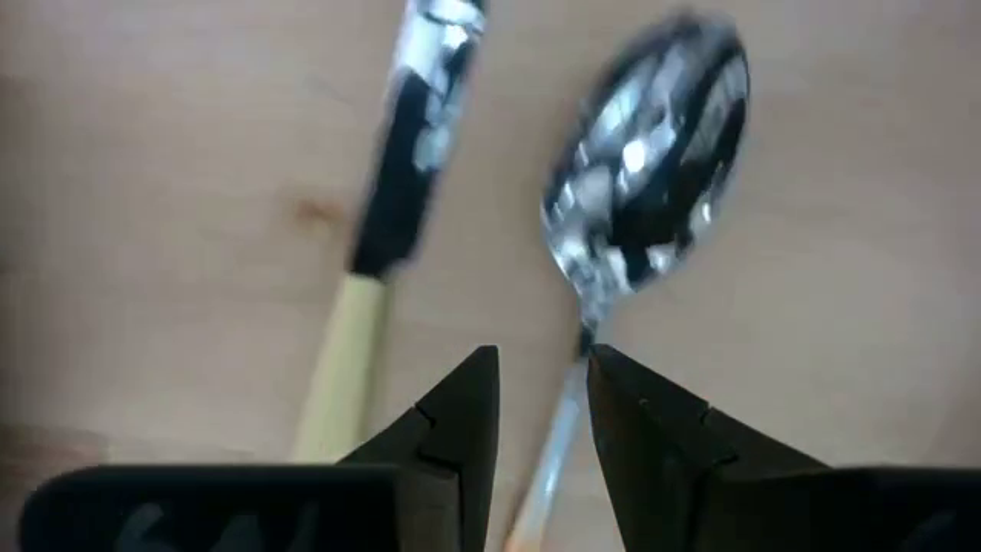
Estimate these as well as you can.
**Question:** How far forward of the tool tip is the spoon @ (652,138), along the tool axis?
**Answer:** 2.8 centimetres

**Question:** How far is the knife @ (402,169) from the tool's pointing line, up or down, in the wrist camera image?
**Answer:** 3.7 centimetres up

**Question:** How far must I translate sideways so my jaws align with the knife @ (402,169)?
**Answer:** 3.5 centimetres to the left

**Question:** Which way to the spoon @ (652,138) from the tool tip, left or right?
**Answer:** right

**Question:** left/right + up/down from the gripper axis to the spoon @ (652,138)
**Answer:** 2.8 centimetres to the right / 4.5 centimetres up

